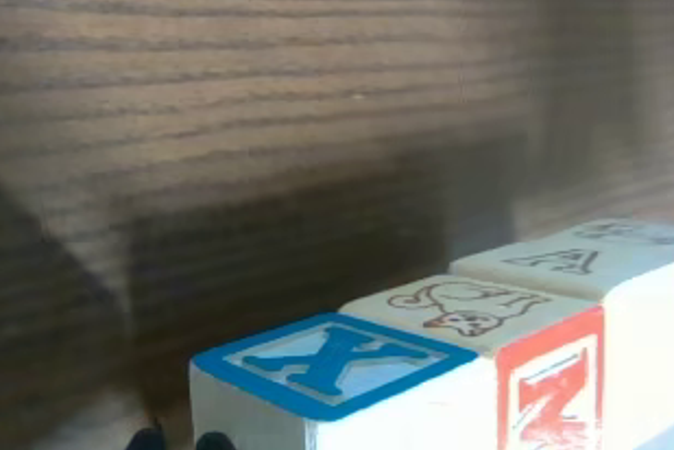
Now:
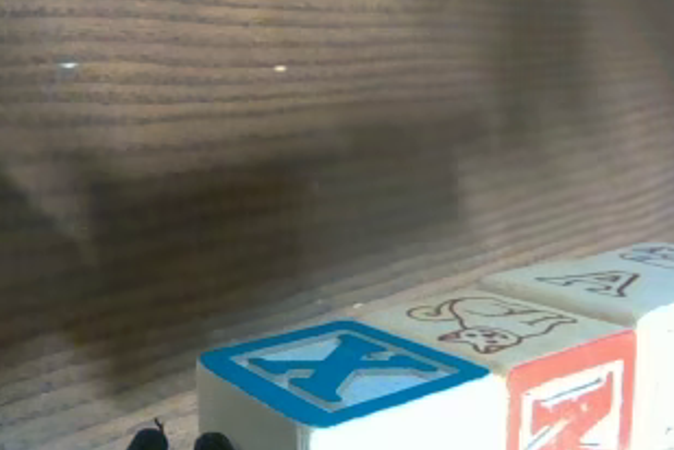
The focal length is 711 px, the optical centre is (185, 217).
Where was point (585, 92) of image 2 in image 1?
[631, 23]
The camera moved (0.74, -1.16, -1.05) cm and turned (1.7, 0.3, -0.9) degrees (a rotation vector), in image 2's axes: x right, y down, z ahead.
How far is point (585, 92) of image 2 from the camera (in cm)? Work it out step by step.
Same point in image 1: (631, 23)
Lens distortion: small
Without the rotation = (631, 23) rotated by (-1.7, -0.3, 0.9) degrees = (625, 53)
Shift in x = 625 - 585 = 40 px
Pixels from centre = 625 - 185 = 440 px
Depth = (focal length * move right - pixels from centre * move ahead) / shift = (711 * 0.74 - 440 * (-1.05)) / 40 = (526.14 - (-462)) / 40 = 988.14 / 40 = 24.7 cm
